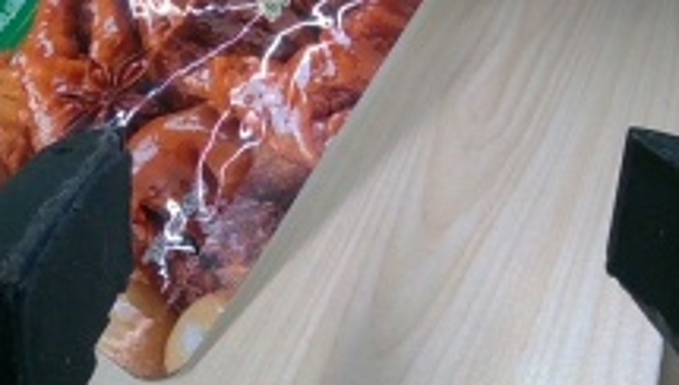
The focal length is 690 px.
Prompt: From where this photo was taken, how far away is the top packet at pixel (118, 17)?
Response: Around 19.7 cm.

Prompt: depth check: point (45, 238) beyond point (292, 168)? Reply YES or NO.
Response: NO

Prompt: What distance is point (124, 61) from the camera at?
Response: It's roughly 19.1 cm from the lens.

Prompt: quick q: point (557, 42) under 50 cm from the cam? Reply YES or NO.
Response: YES

